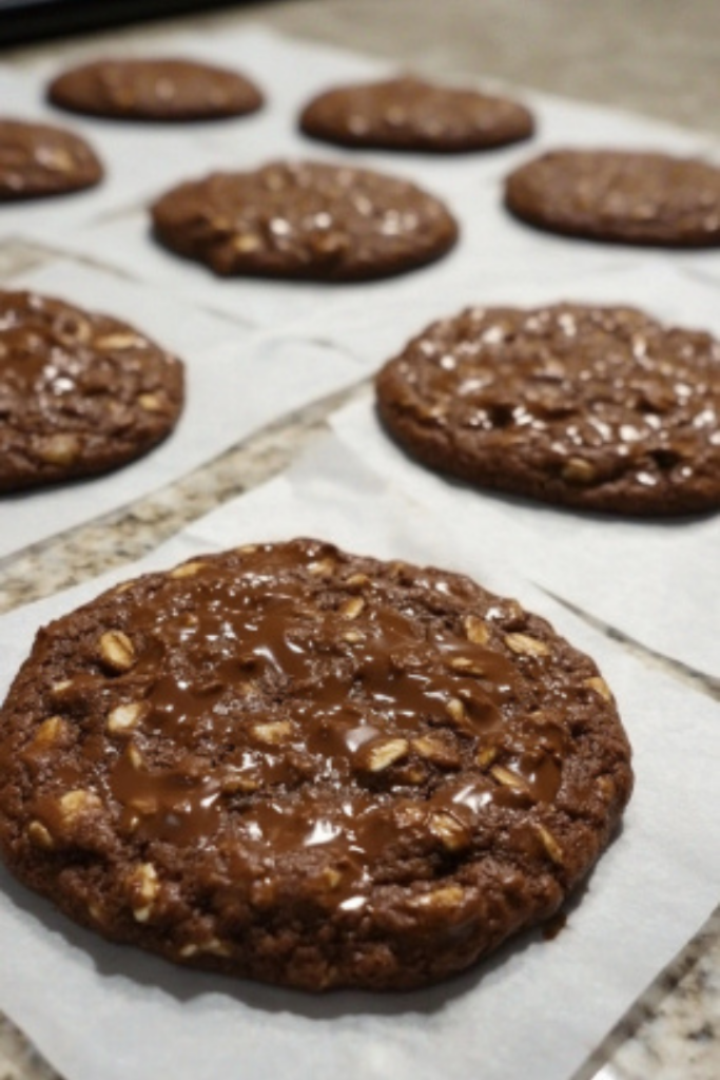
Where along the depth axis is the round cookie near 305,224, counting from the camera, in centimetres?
That's 52.0 cm.
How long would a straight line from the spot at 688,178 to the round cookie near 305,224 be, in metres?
Close to 0.124 m.
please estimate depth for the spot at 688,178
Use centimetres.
Roughly 56.7 cm.
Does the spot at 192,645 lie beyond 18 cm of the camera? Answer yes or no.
Yes
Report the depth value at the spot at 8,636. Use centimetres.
Estimated at 37.9 cm.
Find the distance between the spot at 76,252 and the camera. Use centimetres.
Roughly 53.2 cm from the viewpoint.
